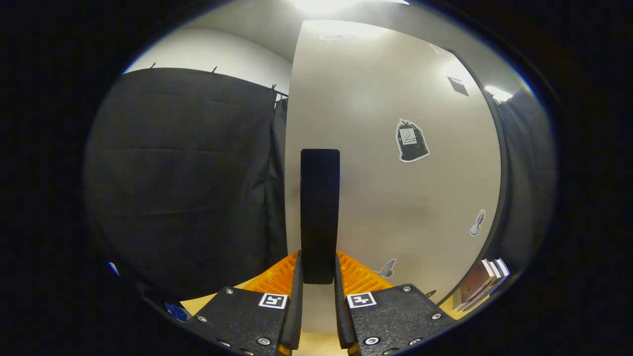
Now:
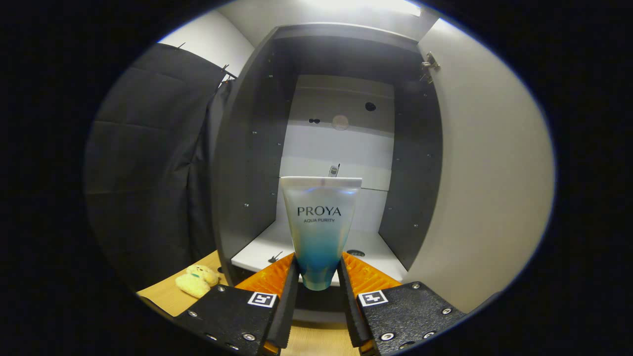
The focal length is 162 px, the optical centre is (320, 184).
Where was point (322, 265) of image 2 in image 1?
moved
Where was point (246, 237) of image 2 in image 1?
hidden
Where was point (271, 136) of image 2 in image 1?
hidden
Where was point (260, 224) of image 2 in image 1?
hidden
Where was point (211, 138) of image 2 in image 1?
[280, 156]
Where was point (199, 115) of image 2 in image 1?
[265, 139]
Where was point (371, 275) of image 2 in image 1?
on the gripper
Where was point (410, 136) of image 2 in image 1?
hidden
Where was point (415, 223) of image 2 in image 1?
hidden
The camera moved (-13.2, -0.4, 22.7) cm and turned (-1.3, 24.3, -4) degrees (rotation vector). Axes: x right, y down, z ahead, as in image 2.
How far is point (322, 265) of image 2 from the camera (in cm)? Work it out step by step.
In image 1: it moved, so can't triangulate
Depth by eye: about 10.9 cm
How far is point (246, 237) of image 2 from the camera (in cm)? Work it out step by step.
In image 1: hidden, so can't triangulate
Depth by eye: about 29.9 cm
